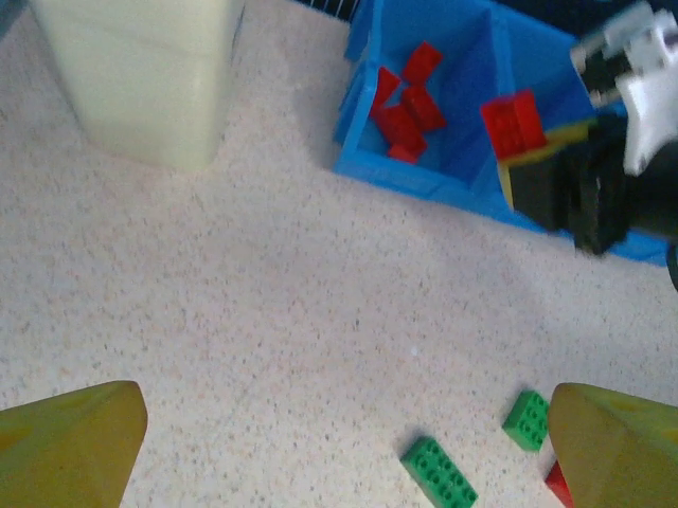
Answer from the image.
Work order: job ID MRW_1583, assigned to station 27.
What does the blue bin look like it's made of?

The blue bin appears to be made of plastic.

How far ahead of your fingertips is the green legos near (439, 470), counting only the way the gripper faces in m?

0.161 metres along the approach axis.

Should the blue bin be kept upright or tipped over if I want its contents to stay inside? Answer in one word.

Upright

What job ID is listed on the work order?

The job ID listed is MRW_1583.

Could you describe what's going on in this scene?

A robotic gripper on the right is holding a red block near a blue divided bin that already has several red pieces in it. Green toy bricks and part of a red one lie on a pale speckled surface, and a smooth off-white object stands at the upper left. Two yellowish fingers show at the lower edges of the view.

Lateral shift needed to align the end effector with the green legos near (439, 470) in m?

0.081 metres to the right or so.

